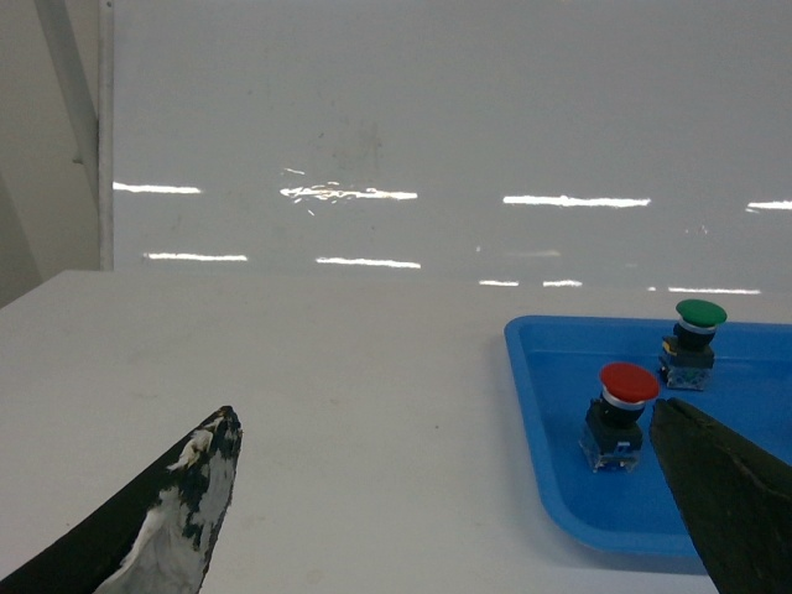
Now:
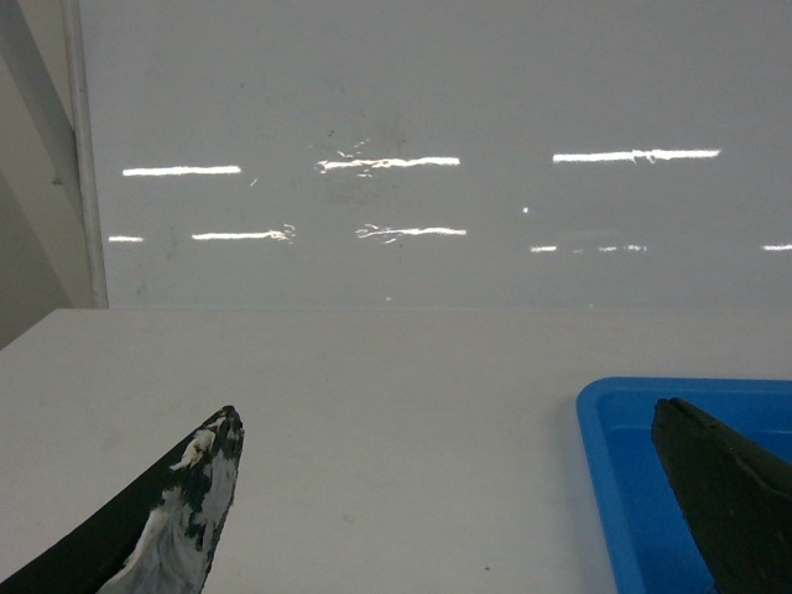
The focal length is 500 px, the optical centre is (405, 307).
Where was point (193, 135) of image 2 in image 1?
[204, 129]
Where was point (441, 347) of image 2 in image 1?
[403, 304]
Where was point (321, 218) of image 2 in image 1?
[308, 203]
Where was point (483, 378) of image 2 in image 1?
[436, 323]
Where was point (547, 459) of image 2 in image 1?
[483, 370]
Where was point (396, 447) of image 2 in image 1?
[370, 363]
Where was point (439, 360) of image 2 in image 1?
[403, 312]
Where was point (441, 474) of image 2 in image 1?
[404, 379]
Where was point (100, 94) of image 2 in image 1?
[125, 90]
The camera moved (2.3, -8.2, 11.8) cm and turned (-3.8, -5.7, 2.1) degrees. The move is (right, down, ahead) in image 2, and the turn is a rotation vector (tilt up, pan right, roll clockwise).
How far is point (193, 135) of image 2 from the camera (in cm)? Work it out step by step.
Match in image 1: (204, 129)
Lens distortion: small
Corrected for the turn = (204, 129) rotated by (3.8, 5.7, -2.1) degrees = (249, 104)
Parallax in x = 249 − 193 = 56 px
Pixels from centre = 249 − 405 = -156 px
Depth = (focal length × move right − pixels from centre × move ahead) ÷ parallax = (500 × 2.3 − (-156) × 11.8) ÷ 56 = (1150 − (-1840.8)) ÷ 56 = 2990.8 ÷ 56 = 53.4 cm
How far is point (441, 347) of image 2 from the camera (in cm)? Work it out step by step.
Match in image 1: (403, 304)
Lens distortion: small
Corrected for the turn = (403, 304) rotated by (3.8, 5.7, -2.1) degrees = (452, 270)
Parallax in y = 270 − 347 = -77 px
Pixels from centre = 270 − 307 = -37 px
Depth = (focal length × move down − pixels from centre × move ahead) ÷ parallax = (500 × (-8.2) − (-37) × 11.8) ÷ (-77) = (-4100 − (-436.6)) ÷ (-77) = -3663.4 ÷ (-77) = 47.6 cm
